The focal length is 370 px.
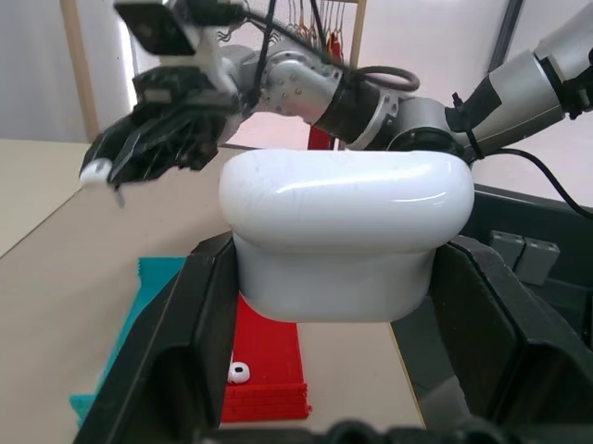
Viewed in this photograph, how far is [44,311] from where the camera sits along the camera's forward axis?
30.3 centimetres

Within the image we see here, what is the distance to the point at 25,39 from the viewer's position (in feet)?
2.821

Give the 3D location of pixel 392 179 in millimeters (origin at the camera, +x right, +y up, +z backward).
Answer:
(20, 9, -77)

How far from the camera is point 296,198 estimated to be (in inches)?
2.99

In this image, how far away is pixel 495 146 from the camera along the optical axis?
0.325 metres

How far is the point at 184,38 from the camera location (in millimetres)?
235

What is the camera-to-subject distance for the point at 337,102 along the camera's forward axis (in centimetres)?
32.6

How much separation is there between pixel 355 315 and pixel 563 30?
1.058 feet

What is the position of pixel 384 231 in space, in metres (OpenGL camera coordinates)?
(0.019, -0.002, -0.077)

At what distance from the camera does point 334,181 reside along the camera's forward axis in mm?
77

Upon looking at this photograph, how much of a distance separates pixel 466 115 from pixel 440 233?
29.6 cm

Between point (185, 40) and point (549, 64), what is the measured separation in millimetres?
276

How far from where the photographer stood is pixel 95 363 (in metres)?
0.262

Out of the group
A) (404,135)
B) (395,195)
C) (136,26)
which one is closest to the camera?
(395,195)

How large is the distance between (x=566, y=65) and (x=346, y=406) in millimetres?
303

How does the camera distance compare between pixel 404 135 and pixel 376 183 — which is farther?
pixel 404 135

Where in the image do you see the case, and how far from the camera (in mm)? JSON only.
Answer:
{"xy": [344, 231], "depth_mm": 77}

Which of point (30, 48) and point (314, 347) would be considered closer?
point (314, 347)
